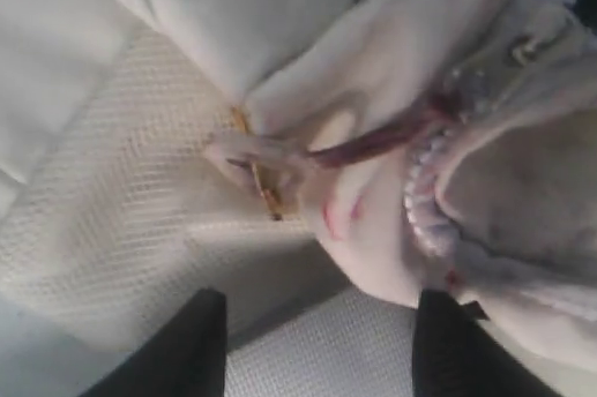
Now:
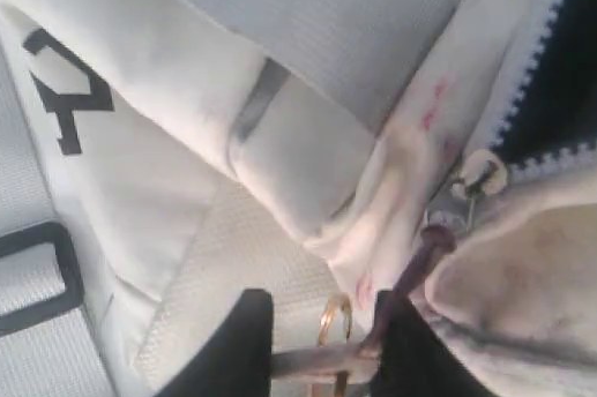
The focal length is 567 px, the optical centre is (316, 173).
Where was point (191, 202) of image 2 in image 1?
[77, 51]
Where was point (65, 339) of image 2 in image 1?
out of view
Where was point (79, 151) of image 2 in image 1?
out of view
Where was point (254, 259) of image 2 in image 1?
[165, 138]
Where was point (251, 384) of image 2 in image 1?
on the gripper
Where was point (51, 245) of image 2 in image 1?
out of view
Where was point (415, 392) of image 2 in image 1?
on the gripper
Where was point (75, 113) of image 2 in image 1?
out of view
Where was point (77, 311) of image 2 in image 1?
out of view
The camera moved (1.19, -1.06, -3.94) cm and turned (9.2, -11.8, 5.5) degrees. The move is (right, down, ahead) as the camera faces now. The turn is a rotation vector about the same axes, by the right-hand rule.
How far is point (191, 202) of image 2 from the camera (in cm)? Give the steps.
Same point in image 1: (77, 51)
Lens distortion: small
Without the rotation = (77, 51) rotated by (-9.2, 11.8, -5.5) degrees = (203, 165)
Shift in y = 165 - 202 = -37 px
Pixels from centre = 165 - 173 = -8 px
Depth = (focal length * move down - pixels from centre * move ahead) / shift = (567 * (-1.06) - (-8) * (-3.94)) / (-37) = (-601.02 - 31.52) / (-37) = -632.54 / (-37) = 17.1 cm
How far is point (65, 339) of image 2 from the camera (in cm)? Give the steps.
Same point in image 1: out of view, so can't triangulate
Depth by eye: about 18.8 cm
